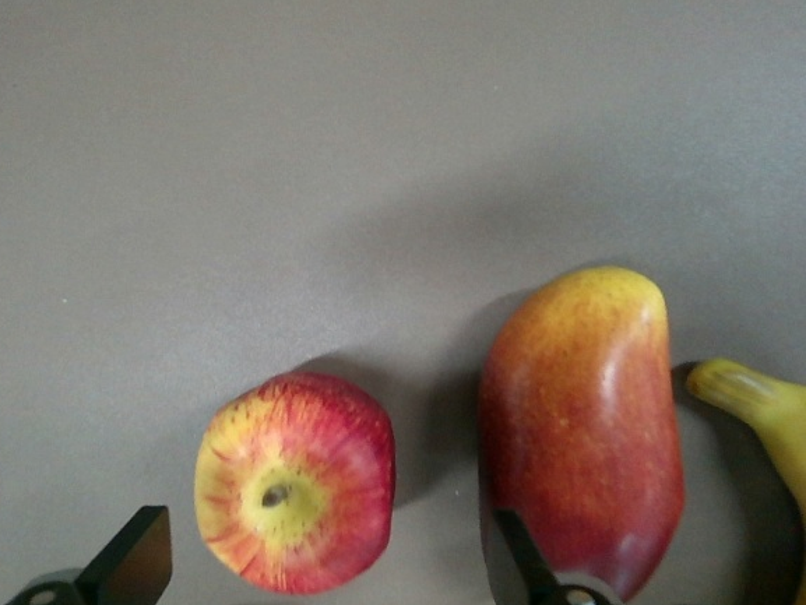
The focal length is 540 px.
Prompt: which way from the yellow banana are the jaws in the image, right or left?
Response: left

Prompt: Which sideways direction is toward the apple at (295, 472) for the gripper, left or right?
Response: left

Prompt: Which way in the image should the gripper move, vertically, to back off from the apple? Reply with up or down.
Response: down

